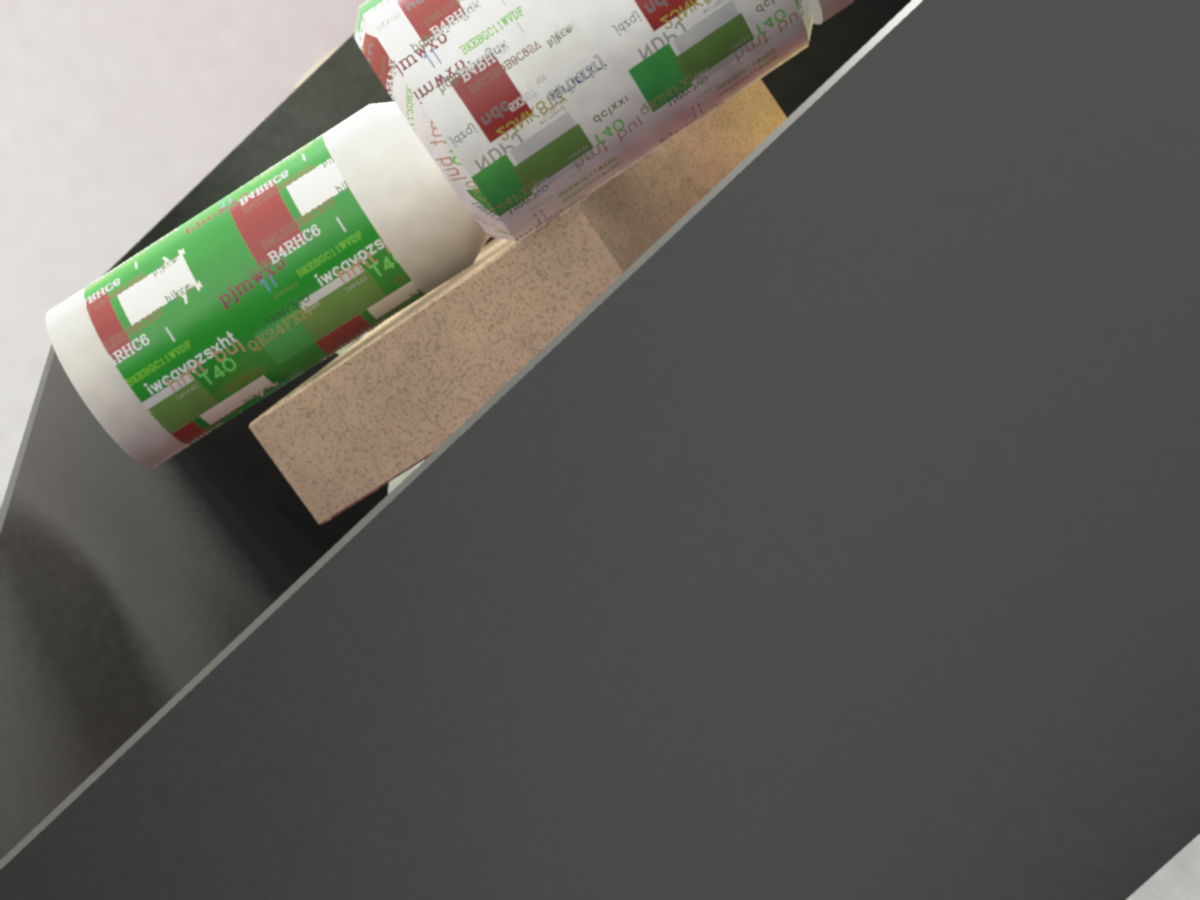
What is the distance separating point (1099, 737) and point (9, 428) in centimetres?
350.0

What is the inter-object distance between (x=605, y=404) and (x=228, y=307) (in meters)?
0.322

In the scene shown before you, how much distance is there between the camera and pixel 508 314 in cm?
64.7

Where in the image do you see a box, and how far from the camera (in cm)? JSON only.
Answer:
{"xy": [491, 319], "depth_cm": 65.0}

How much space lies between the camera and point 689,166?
2.326 ft

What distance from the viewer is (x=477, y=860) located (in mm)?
418

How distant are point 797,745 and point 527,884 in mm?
59

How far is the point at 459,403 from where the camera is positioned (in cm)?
66.4

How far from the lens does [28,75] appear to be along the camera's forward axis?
3944 millimetres

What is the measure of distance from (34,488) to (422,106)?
0.227 metres

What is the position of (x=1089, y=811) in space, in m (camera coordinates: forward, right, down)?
(0.438, 0.099, 0.073)

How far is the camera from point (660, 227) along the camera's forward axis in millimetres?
667

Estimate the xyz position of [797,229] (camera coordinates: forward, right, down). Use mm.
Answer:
(394, 36, -40)

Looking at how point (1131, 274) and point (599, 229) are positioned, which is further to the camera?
point (599, 229)

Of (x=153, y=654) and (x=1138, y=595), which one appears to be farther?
(x=153, y=654)

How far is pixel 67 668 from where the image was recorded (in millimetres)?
626

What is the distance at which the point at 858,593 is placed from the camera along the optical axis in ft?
1.365

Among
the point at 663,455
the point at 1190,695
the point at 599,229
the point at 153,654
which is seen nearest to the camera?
the point at 663,455
